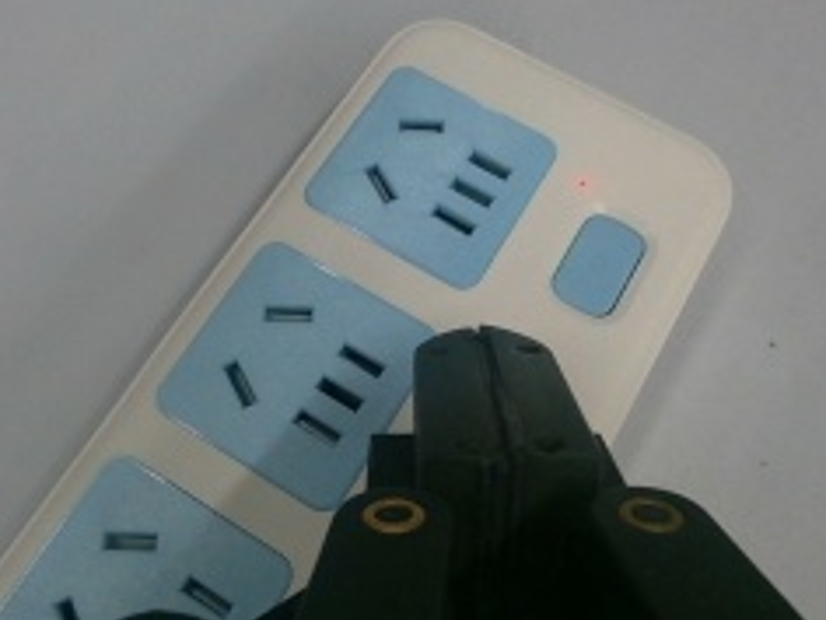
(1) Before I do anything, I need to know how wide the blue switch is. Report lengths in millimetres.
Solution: ~11 mm.
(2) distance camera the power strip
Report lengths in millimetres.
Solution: ~132 mm.
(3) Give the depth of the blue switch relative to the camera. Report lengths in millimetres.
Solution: ~129 mm.
